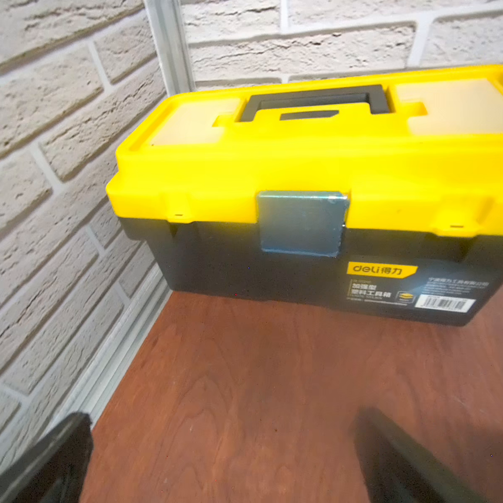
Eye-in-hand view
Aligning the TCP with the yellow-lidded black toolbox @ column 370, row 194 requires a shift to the right.
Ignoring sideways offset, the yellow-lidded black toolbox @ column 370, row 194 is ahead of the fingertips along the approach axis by 13 cm.
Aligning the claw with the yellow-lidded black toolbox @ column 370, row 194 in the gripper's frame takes 10 cm right and 4 cm up.
